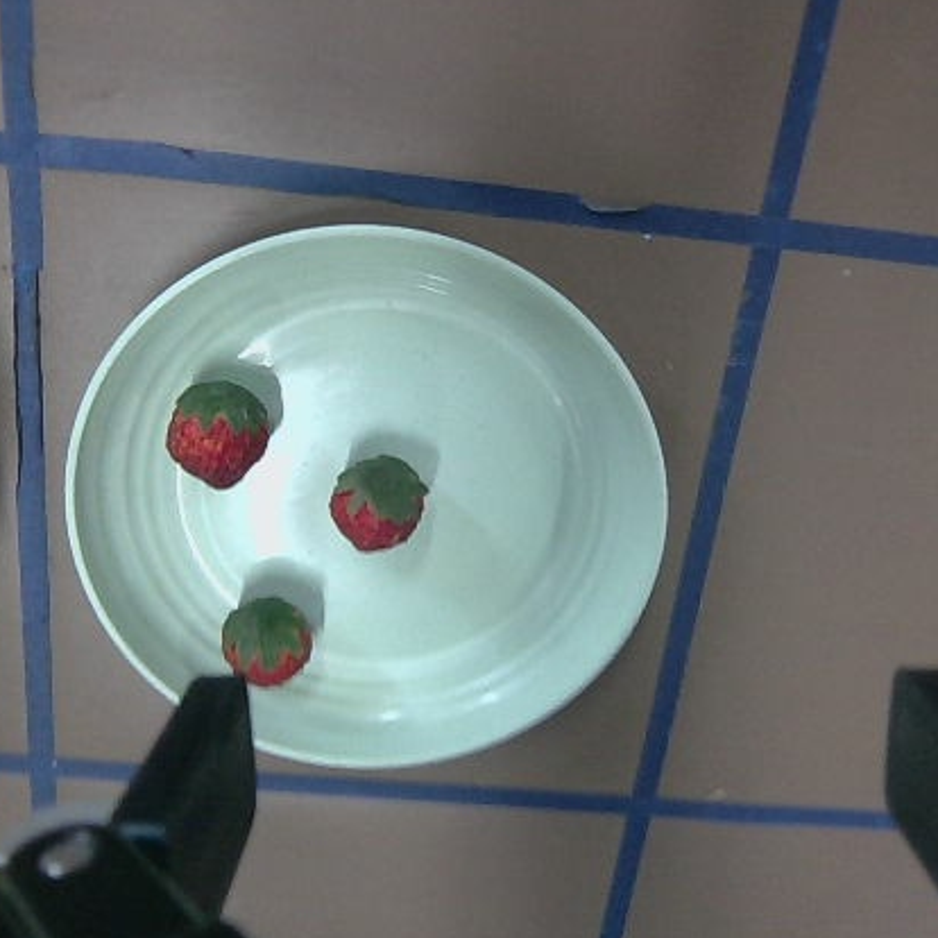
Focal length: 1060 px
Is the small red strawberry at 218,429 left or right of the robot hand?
Left

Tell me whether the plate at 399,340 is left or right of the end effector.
Left

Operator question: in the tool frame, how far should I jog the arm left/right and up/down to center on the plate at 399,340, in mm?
Left by 46 millimeters, up by 31 millimeters

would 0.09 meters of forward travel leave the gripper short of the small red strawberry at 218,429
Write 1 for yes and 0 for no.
1

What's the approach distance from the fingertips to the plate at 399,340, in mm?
~197 millimeters

